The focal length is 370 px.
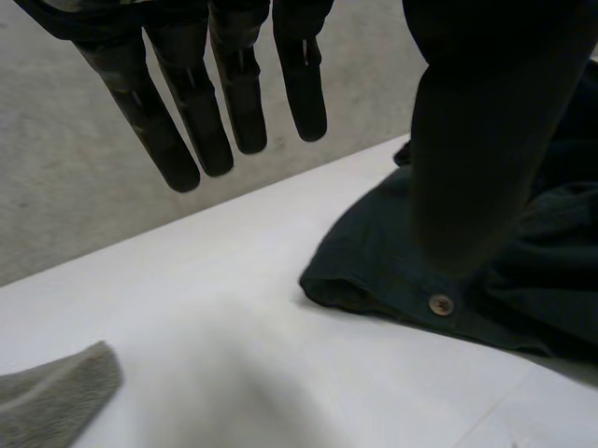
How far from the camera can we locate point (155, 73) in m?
0.559

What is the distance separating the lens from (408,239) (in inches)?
11.97

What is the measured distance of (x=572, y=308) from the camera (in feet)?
0.739

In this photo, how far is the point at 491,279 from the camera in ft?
0.875

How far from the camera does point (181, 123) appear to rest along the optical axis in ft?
1.956

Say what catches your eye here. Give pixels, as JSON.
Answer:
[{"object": "button", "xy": [439, 304]}]

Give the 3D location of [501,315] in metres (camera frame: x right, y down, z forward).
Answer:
(0.144, 0.064, 0.261)

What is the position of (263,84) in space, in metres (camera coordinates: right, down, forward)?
(-0.066, -0.256, 0.655)

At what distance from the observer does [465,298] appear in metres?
0.276

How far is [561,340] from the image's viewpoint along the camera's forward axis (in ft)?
0.783

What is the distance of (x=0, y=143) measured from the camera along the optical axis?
0.482 meters
